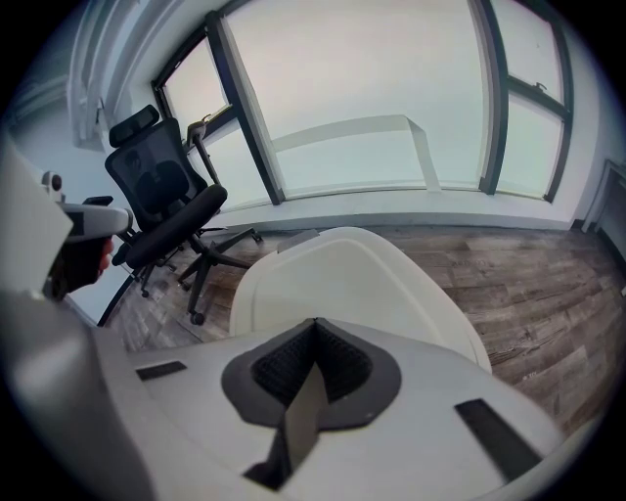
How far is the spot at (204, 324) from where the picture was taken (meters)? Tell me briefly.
Estimated at 0.603 m.

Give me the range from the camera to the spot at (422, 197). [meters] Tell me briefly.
The spot at (422, 197) sits about 0.796 m away.

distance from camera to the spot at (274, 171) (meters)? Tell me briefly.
About 1.100 m.

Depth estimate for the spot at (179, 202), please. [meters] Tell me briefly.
I'd say 0.740 m.

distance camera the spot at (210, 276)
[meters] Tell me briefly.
About 0.862 m.

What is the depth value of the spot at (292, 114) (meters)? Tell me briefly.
0.794 m, roughly.

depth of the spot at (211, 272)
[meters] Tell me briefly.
0.887 m.

